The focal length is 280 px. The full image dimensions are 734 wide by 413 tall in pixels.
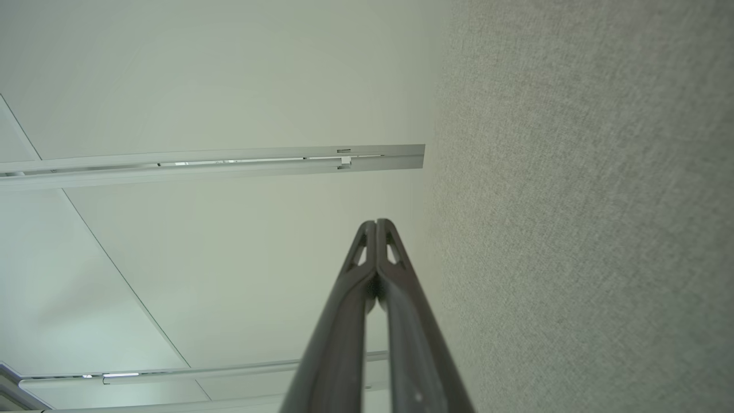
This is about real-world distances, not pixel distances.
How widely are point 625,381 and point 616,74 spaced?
0.456 ft

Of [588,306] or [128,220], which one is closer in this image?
[588,306]

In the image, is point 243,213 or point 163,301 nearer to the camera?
point 243,213

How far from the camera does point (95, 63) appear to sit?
0.58 meters

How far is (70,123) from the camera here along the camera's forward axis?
2.113ft

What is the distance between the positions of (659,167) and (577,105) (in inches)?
1.96

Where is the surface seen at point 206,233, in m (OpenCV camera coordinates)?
(-0.494, 0.084, 0.861)

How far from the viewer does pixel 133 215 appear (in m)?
0.80

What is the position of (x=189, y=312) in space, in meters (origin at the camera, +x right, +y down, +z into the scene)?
(-0.679, 0.403, 1.061)

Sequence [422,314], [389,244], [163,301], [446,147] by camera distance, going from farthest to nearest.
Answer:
[163,301] > [446,147] > [389,244] > [422,314]

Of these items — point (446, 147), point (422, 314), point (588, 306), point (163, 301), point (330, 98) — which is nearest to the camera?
point (422, 314)

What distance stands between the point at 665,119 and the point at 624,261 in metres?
0.06

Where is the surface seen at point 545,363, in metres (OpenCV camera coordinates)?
(0.111, 0.098, 0.175)

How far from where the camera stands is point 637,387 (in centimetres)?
12.0

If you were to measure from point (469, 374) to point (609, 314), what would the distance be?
0.19m

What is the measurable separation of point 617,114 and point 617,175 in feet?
0.09

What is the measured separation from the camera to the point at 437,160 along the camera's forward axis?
1.137ft

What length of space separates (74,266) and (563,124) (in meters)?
1.27

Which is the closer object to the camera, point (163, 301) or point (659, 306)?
point (659, 306)

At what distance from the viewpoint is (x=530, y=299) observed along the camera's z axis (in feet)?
0.61

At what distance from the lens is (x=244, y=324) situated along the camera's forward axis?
1.13m

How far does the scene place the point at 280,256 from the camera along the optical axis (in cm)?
94.0

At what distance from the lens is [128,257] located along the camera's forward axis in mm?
887
